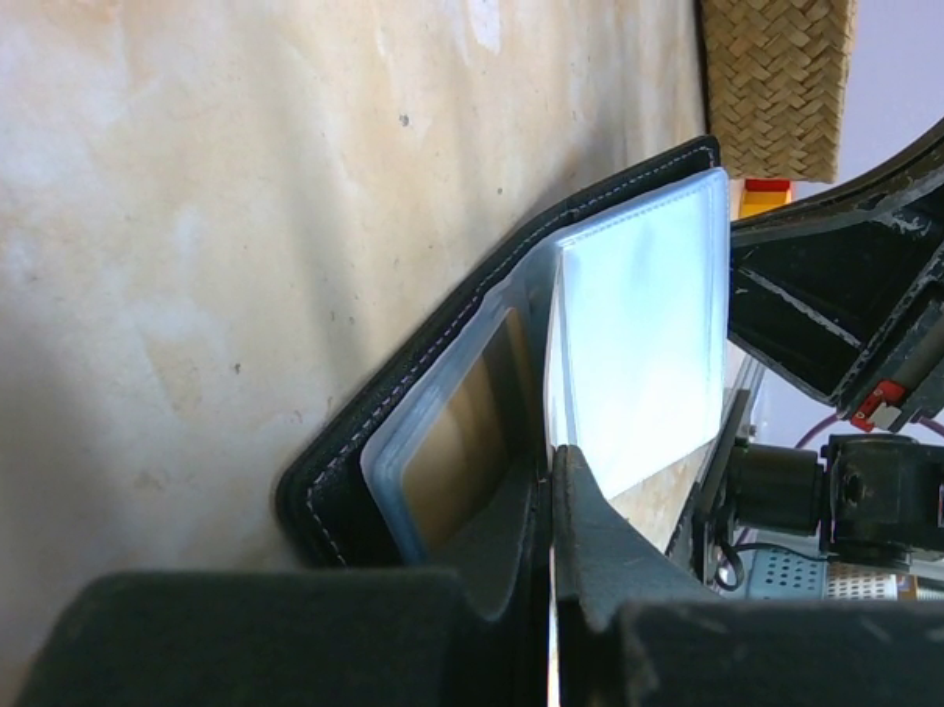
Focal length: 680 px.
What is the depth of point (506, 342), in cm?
14.8
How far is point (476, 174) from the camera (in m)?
0.14
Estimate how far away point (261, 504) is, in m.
0.09
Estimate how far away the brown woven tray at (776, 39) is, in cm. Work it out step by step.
Real size ≈ 6.0 cm
Opposite edges: (707, 91), (844, 91)
Apparent size = 844 - 707 = 137 px
Distance from the camera = focal length * real size / apparent size = 680 * 6.0 / 137 = 29.8 cm
